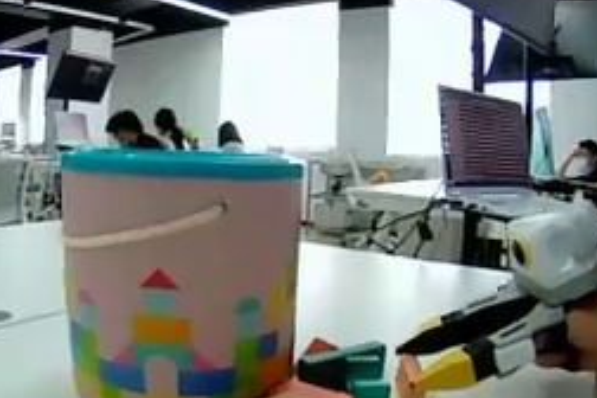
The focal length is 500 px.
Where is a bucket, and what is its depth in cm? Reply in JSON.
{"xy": [178, 238], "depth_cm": 32.1}
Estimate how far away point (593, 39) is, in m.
1.357
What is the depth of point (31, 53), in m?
5.923
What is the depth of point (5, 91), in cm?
583.0
